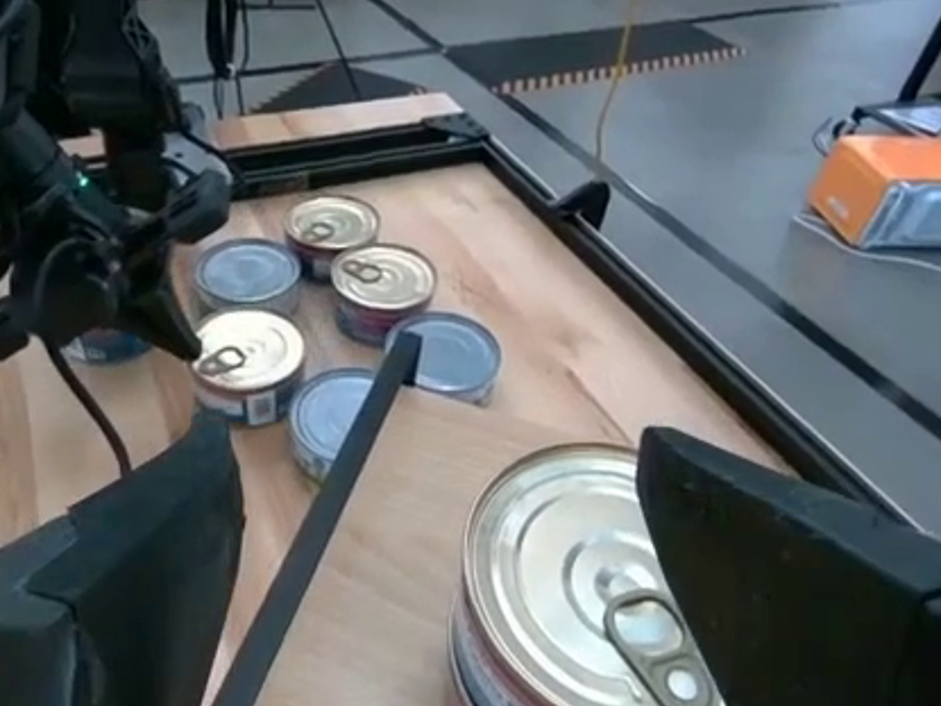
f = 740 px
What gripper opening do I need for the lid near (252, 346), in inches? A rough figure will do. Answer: Roughly 3 inches.
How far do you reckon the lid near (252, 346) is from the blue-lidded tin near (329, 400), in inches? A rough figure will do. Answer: Roughly 3 inches.
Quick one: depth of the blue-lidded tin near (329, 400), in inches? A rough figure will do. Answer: Roughly 20 inches.
